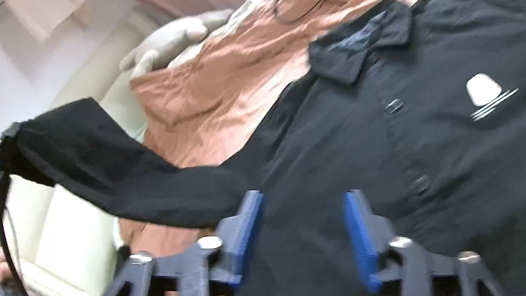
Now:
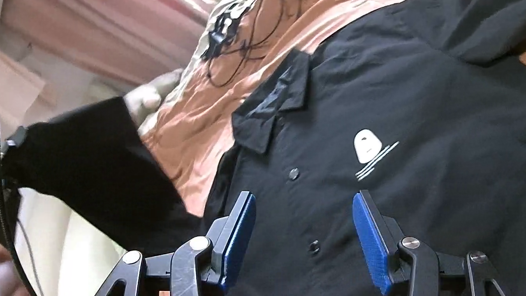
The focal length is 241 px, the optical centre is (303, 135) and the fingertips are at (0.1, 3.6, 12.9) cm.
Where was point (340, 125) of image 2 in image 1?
[451, 67]
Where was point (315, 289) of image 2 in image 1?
[422, 233]
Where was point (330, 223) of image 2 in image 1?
[442, 160]
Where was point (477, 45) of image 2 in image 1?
out of view
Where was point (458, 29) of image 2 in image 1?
out of view
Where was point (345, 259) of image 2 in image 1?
[464, 198]
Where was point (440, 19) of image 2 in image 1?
out of view
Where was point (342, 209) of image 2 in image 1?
[460, 145]
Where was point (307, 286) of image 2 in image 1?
[409, 230]
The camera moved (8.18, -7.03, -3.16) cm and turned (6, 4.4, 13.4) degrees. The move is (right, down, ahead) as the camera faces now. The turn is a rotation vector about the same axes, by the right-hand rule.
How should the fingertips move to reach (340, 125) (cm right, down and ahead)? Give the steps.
Match in image 1: (451, 67)
Lens distortion: too large to triangulate
Depth by eye ≈ 26.2 cm
Right of the camera = (x − centre x) × depth / focal length = (340 − 303) × 26.2 / 241 = 4.0 cm
Down from the camera = (y − centre y) × depth / focal length = (125 − 135) × 26.2 / 241 = -1.1 cm
Offset = (right, down, depth) − fingertips = (4.0, -1.1, 26.2) − (0.1, 3.6, 12.9) = (3.9, -4.7, 13.3) cm
Between the fingers? no
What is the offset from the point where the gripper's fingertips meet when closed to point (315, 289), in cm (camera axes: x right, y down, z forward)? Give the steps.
Match in image 1: (422, 233)
Lens distortion: too large to triangulate
Depth by eye ≈ 18.5 cm
Right of the camera ≈ 1.1 cm
Down from the camera ≈ 13.9 cm
Offset = (right, down, depth) − fingertips = (1.1, 13.9, 18.5) − (0.1, 3.6, 12.9) = (1.0, 10.3, 5.6) cm
Between the fingers? no
